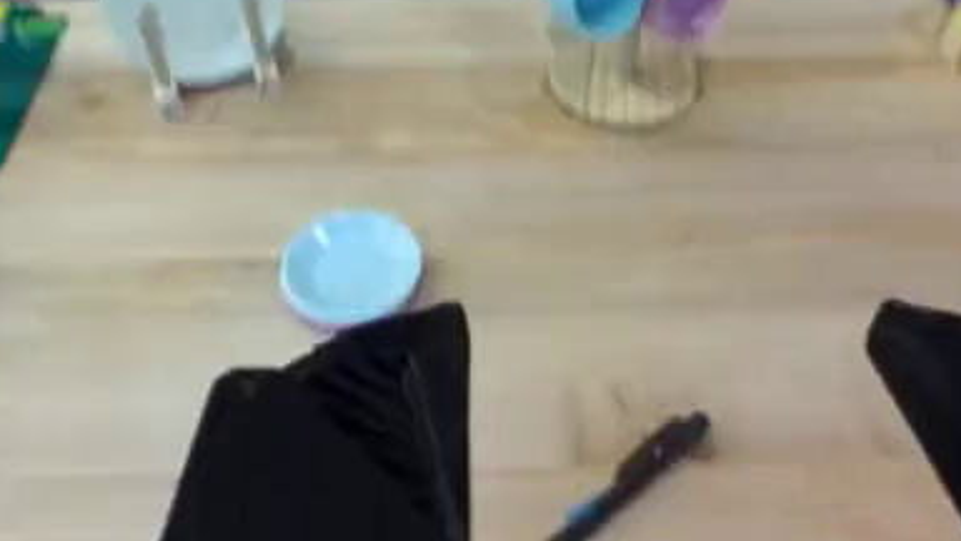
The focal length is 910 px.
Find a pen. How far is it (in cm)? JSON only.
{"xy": [674, 442], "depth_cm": 44.8}
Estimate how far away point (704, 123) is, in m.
0.606
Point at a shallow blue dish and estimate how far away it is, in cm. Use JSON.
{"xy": [351, 256], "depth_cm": 52.7}
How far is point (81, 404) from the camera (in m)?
0.477
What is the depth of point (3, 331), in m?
0.506
